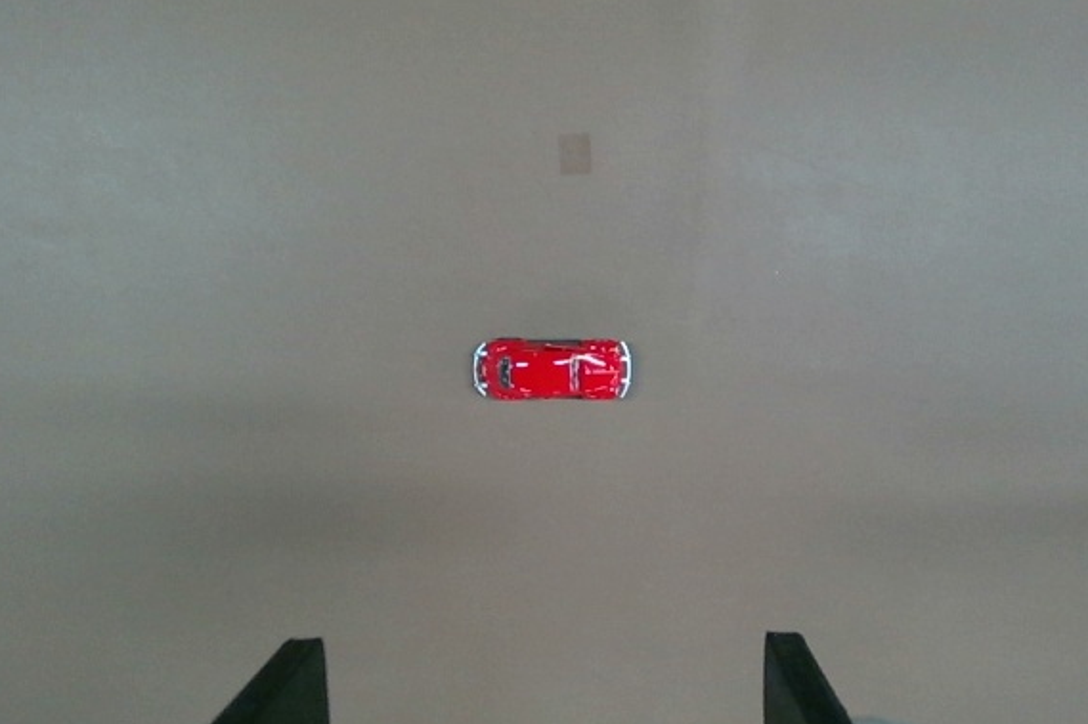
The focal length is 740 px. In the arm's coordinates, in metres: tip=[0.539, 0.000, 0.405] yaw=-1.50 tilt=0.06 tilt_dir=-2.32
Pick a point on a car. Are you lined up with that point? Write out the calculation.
Car: pixel (511, 369)
Spot straight below the gripper: (560, 383)
Gap right in the picture ≈ -0.035 m
Gap up in the picture ≈ 0.012 m
Picture right, in the arm's axes = (cos(yaw), sin(yaw)) = (cos(-1.50), sin(-1.50)) = (0.071, -0.997)
Picture up, in the arm's axes = (-sin(yaw), cos(yaw)) = (0.997, 0.071)
Move = gap right × picture right + gap up × picture up = -0.035 × (0.071, -0.997) + 0.012 × (0.997, 0.071) = (0.009, 0.036) m
Target = tip + move = (0.539, 0.000) + (0.009, 0.036) = (0.548, 0.036) m
Distance to move = √(0.009² + 0.036²) = 0.037 m
Lined up (within 0.02 m)? 0.037 ≥ 0.02, so no
